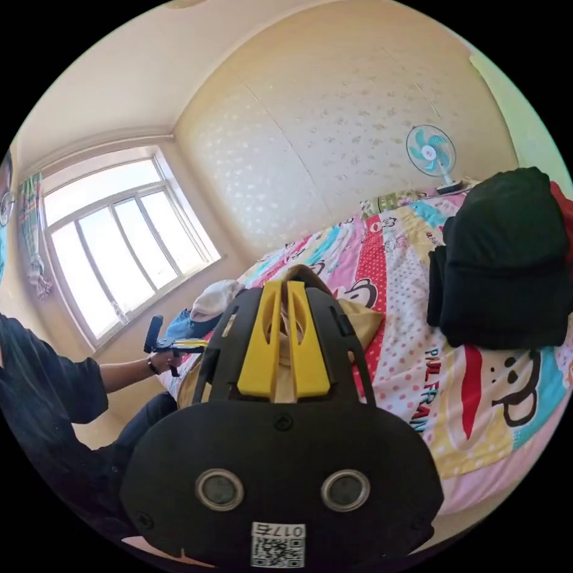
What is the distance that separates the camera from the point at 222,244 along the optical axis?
2311 mm

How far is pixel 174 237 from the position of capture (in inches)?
78.68

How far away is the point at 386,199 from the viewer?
3.845 feet

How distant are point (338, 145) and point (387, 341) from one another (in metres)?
1.699

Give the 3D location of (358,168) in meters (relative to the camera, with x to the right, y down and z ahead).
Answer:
(0.654, -1.066, 1.279)

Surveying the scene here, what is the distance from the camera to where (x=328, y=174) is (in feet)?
4.687

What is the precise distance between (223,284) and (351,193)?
4.573 ft

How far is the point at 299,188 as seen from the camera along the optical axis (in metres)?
1.625

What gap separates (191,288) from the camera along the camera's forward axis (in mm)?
1856

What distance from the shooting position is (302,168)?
1.495 m

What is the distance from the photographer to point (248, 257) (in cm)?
250.1

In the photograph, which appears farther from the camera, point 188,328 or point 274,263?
point 274,263

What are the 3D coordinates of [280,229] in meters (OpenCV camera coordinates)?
(-0.068, -0.681, 1.999)

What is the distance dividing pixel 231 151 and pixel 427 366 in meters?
2.419

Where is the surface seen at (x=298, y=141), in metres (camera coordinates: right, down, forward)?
(0.125, -1.413, 1.340)

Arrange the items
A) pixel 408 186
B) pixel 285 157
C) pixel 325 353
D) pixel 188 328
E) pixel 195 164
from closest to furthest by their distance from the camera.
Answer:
pixel 325 353, pixel 188 328, pixel 408 186, pixel 285 157, pixel 195 164

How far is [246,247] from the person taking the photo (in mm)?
2414

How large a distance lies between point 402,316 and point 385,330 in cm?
5.2

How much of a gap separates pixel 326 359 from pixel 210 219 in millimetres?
2614

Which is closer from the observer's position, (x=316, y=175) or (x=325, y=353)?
(x=325, y=353)

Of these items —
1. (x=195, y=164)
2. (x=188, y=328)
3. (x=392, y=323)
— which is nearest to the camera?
(x=392, y=323)

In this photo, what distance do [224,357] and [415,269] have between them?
1.757 ft

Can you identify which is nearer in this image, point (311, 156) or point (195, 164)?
point (311, 156)
